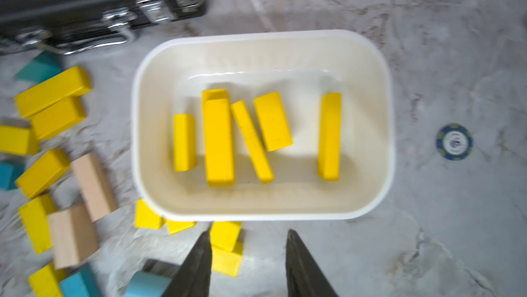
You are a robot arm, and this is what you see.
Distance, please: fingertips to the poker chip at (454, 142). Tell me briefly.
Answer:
28.3 centimeters, roughly.
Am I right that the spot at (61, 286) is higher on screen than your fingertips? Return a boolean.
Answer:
False.
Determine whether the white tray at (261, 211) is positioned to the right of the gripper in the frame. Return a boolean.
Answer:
True
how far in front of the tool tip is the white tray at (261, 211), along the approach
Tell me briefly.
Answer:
7.3 centimeters or so.
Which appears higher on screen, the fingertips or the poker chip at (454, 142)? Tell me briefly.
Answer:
The poker chip at (454, 142) is higher in the 2D image.
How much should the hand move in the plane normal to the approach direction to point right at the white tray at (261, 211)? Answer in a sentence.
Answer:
It's 1.1 centimeters right and 6.1 centimeters down.
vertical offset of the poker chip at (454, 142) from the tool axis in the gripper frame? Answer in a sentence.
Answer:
It's 3.1 centimeters down.
